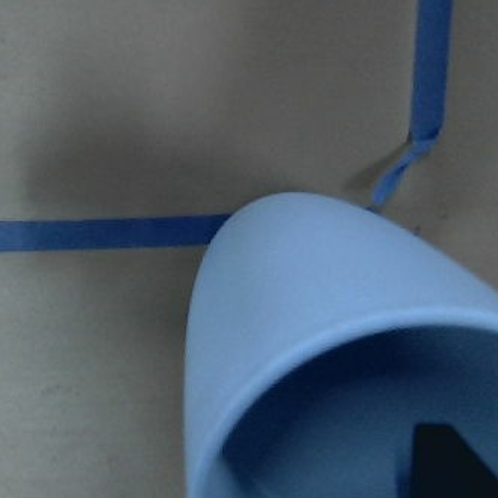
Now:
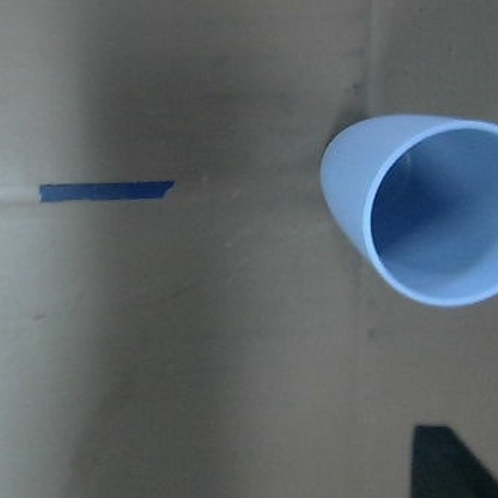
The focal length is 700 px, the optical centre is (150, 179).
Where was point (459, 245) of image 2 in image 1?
out of view
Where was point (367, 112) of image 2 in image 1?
out of view
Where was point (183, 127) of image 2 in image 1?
out of view
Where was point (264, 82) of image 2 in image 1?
out of view
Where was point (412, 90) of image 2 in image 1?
out of view
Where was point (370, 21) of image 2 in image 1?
out of view
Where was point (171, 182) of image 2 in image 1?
out of view
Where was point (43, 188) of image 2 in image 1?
out of view
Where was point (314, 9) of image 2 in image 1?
out of view
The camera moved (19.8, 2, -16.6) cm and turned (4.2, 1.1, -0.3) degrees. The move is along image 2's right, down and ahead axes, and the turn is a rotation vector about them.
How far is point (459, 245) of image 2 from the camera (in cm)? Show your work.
Same point in image 1: out of view, so can't triangulate
Depth by eye ≈ 33.3 cm
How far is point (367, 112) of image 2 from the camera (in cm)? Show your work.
Same point in image 1: out of view, so can't triangulate
Depth by eye ≈ 38.5 cm
